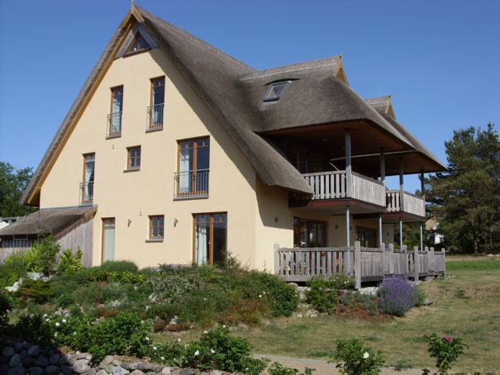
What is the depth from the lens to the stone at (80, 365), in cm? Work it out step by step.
Edges: (72, 366), (90, 366)
Actual size parallel to the image plane ≈ 35.1 cm
Apparent size = 90 - 72 = 18 px
Focal length ≈ 560 px
Depth = focal length · actual size / apparent size = 560 · 35.1 / 18 = 1092.0 cm
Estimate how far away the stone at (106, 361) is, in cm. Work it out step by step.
Edges: (112, 355), (100, 368)
Actual size parallel to the image plane ≈ 34.1 cm
Apparent size = √((112 - 100)² + (368 - 355)²) = 18 px
Depth = focal length · actual size / apparent size = 560 · 34.1 / 18 = 1060.9 cm
